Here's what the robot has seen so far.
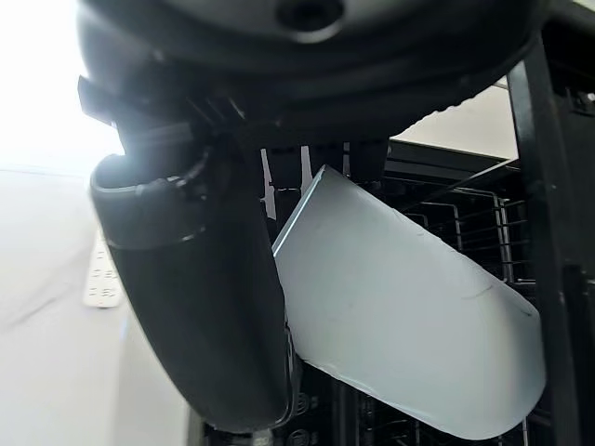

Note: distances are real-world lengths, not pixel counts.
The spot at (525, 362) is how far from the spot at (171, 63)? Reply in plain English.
The Euclidean distance from the spot at (171, 63) to the spot at (525, 362) measures 16.3 centimeters.
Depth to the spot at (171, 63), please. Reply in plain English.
The distance from the camera to the spot at (171, 63) is 4.8 centimeters.
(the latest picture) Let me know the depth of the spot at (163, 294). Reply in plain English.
From the lens, the spot at (163, 294) is about 6.4 centimeters away.
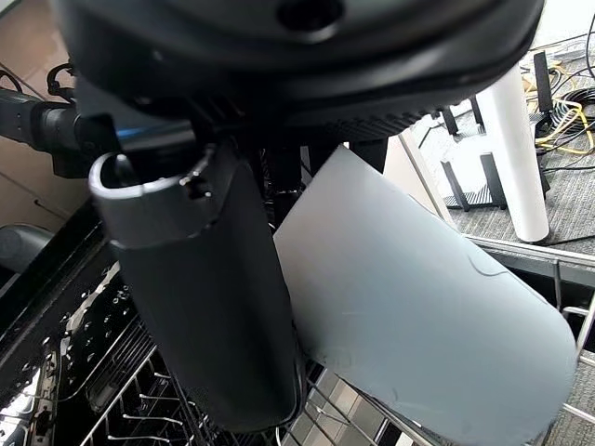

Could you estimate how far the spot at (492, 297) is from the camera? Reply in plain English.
The range from the camera to the spot at (492, 297) is 10.1 centimeters.
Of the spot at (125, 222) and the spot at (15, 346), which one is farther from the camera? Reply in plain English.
From the camera's viewpoint, the farther of the spot at (15, 346) and the spot at (125, 222) is the spot at (15, 346).
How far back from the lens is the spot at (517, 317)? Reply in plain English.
In camera coordinates, the spot at (517, 317) has a depth of 10.4 centimeters.
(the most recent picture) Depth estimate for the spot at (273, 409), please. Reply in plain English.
The camera sees the spot at (273, 409) at a depth of 8.4 centimeters.
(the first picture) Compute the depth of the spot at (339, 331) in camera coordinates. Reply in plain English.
Relative to the camera, the spot at (339, 331) sits at a depth of 10.4 centimeters.
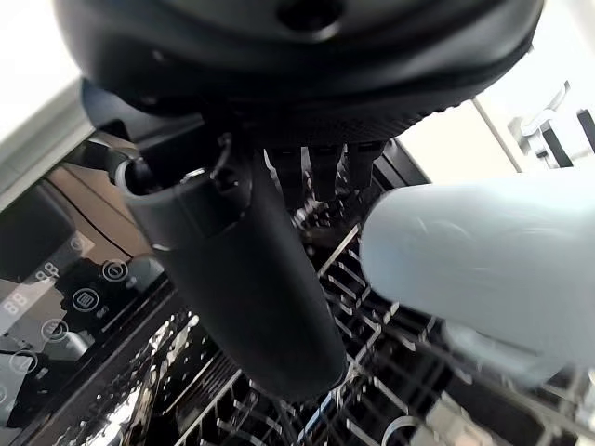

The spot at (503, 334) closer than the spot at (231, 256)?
Nope.
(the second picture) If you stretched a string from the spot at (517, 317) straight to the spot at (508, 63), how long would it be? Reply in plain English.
Straight-line distance, the spot at (517, 317) to the spot at (508, 63): 9.4 centimeters.
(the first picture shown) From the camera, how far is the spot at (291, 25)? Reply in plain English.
Looking through the camera, the spot at (291, 25) is about 4.3 centimeters away.
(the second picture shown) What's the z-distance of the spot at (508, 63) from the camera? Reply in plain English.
The spot at (508, 63) sits 4.8 centimeters from the camera.
